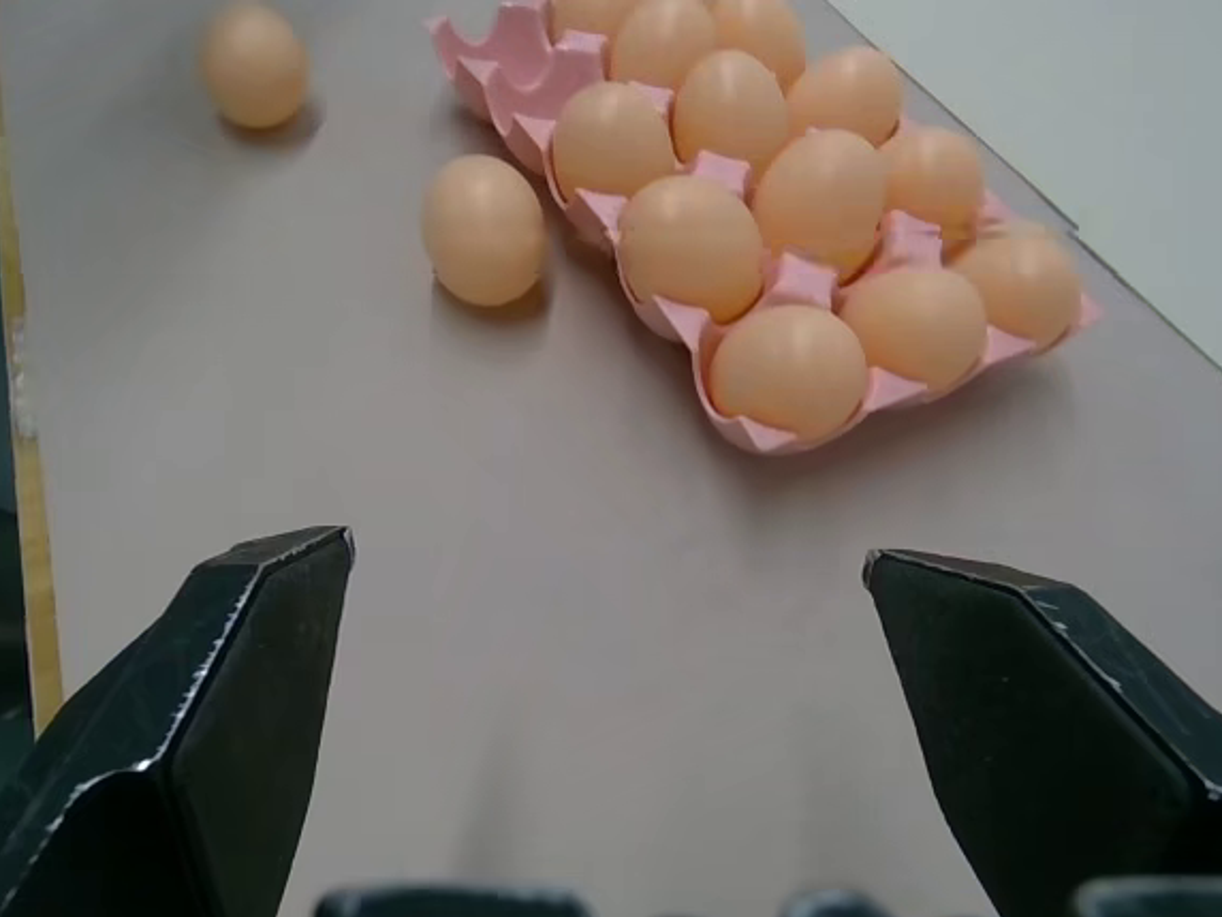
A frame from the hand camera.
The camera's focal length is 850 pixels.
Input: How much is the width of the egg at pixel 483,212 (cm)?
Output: 3.7 cm
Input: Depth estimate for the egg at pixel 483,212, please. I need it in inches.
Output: 9.7 in
